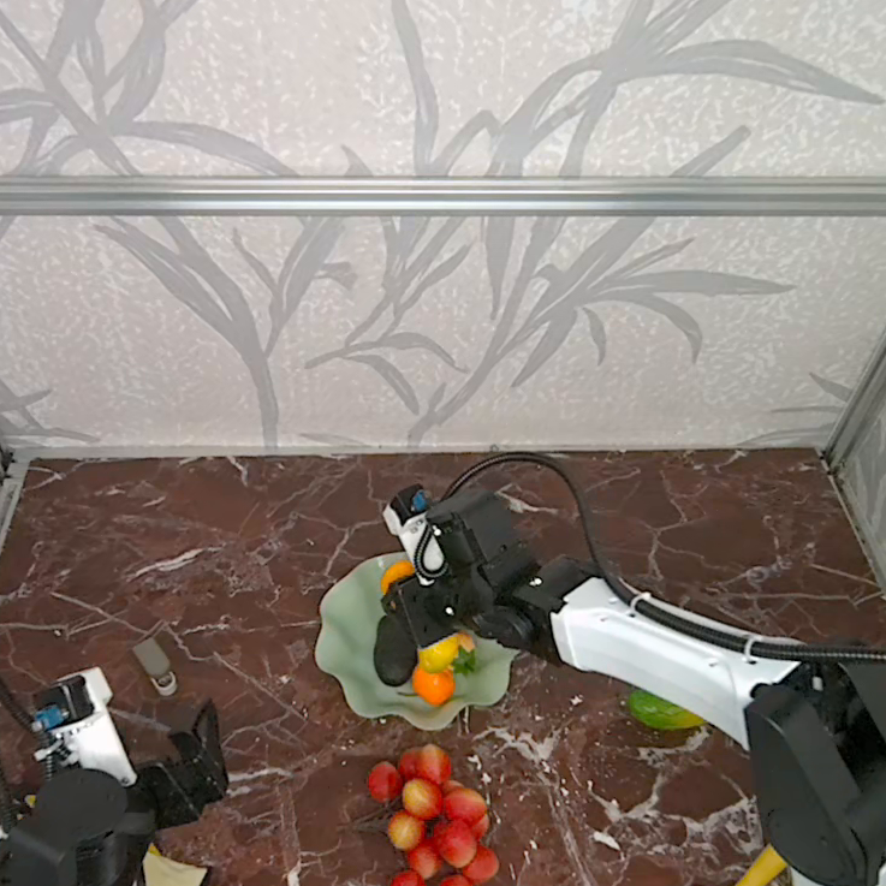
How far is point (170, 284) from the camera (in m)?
1.07
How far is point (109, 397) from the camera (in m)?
1.20
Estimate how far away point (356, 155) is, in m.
0.95
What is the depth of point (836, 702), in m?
0.57
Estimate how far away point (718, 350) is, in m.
1.16
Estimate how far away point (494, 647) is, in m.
1.00
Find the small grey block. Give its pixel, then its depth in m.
(155, 662), 0.986 m
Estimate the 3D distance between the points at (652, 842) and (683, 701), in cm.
36.9
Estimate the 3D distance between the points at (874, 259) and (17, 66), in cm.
97.5
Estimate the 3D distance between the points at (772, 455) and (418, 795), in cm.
75.9
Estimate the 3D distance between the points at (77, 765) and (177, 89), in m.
0.67
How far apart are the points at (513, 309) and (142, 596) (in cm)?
58.3
